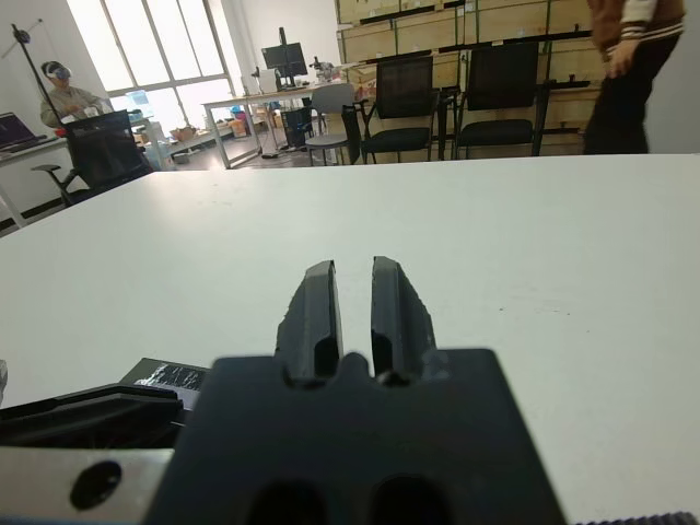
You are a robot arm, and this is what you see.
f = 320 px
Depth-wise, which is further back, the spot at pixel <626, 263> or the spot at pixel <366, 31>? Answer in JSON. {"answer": "spot at pixel <366, 31>"}
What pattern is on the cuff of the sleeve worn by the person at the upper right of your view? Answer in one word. Striped
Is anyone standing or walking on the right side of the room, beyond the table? Yes, at the upper right.
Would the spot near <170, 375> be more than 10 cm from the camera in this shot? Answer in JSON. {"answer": true}
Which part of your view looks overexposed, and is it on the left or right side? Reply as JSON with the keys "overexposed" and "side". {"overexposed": "windows", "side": "left"}
